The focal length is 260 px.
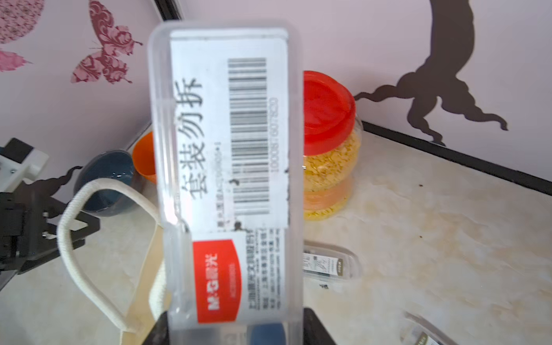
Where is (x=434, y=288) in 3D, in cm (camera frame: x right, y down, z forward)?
(22.4, 15.7, 41.4)

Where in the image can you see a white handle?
[65,242]

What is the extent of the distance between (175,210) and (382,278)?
1.392 ft

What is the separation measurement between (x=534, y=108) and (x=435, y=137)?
0.437 ft

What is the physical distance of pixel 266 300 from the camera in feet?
0.261

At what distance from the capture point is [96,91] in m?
0.577

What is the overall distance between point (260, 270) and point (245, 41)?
0.061 meters

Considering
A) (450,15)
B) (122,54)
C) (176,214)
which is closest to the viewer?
(176,214)

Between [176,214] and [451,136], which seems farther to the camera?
[451,136]

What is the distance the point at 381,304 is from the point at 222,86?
1.396 feet

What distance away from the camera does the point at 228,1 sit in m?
0.564

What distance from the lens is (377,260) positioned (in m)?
0.440

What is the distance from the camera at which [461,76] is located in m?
0.445

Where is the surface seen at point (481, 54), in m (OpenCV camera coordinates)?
(0.279, -0.152, 0.412)

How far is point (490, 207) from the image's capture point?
1.535 ft

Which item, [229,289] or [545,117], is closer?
[229,289]

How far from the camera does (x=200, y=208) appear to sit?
0.242 feet

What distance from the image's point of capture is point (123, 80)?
0.620 meters
